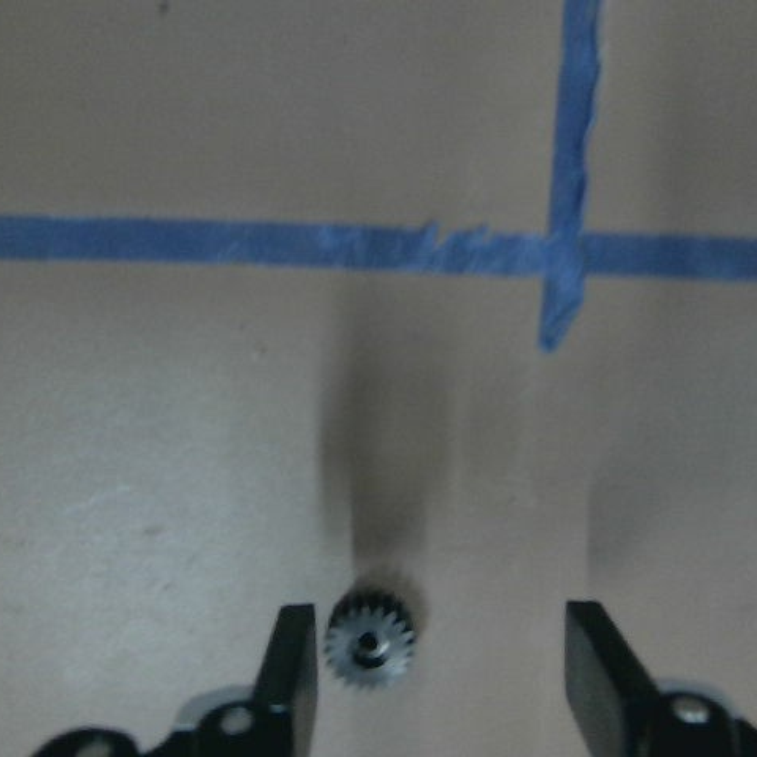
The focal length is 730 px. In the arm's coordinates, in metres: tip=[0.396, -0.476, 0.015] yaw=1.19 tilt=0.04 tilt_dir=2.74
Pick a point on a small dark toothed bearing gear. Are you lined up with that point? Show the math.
Small dark toothed bearing gear: at (369, 637)
Going straight down, the gripper lands at: (432, 603)
Error right in the picture ≈ -0.016 m
Error up in the picture ≈ -0.006 m
Picture right, in the arm's axes = (cos(yaw), sin(yaw)) = (cos(1.19), sin(1.19)) = (0.372, 0.928)
Picture up, in the arm's axes = (-sin(yaw), cos(yaw)) = (-0.928, 0.372)
Move = error right × picture right + error up × picture up = -0.016 × (0.372, 0.928) + (-0.006) × (-0.928, 0.372) = (0.000, -0.017) m
Goal = tip + move = (0.396, -0.476) + (0.000, -0.017) = (0.396, -0.493) m
Distance to move = √(0.000² + (-0.017)²) = 0.017 m
Lined up (within 0.02 m)? 0.017 < 0.02, so yes
